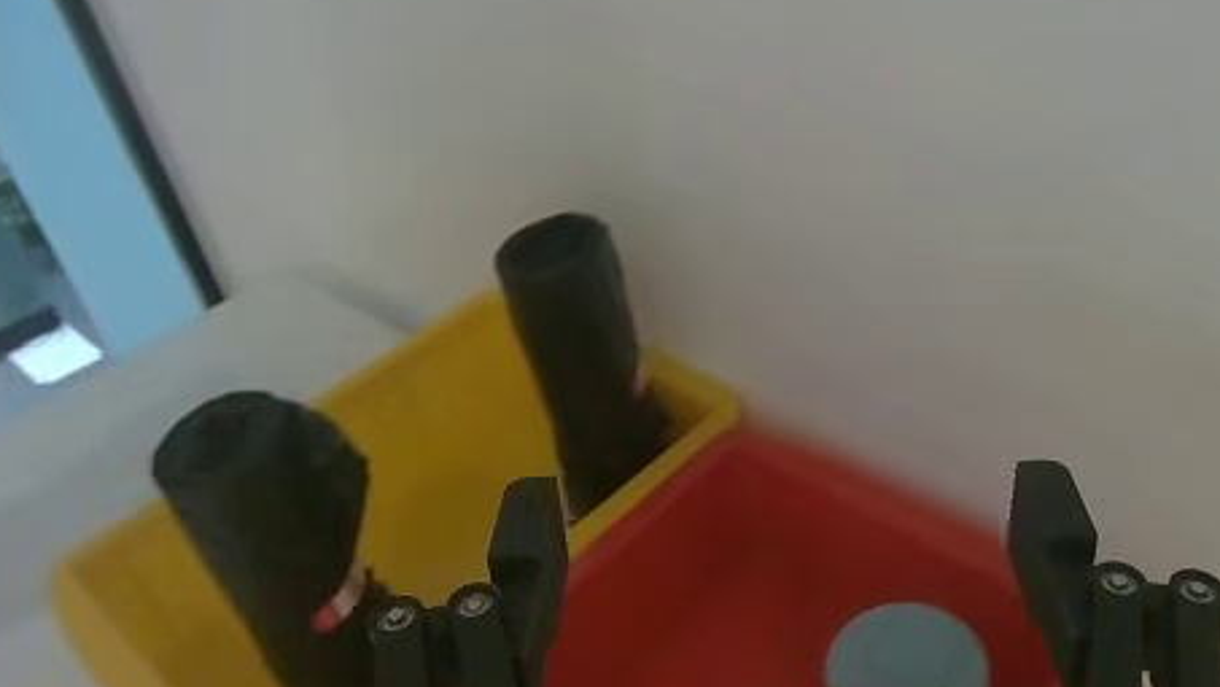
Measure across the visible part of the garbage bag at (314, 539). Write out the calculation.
True size ~ 5.2 cm
Endpoints: (223, 594), (365, 510)
Size in the image = sqrt((365 - 223)**2 + (594 - 510)**2) = 165 px
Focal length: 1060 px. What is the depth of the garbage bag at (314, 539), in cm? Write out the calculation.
Distance from the camera = focal length * true size / size in the image = 1060 * 5.2 / 165 = 33.4 cm
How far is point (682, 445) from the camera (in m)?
0.447
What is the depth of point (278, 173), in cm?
69.6
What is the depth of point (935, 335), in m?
0.380
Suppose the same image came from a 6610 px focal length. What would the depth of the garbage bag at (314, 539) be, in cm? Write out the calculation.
Distance from the camera = focal length * true size / size in the image = 6610 * 5.2 / 165 = 208.3 cm
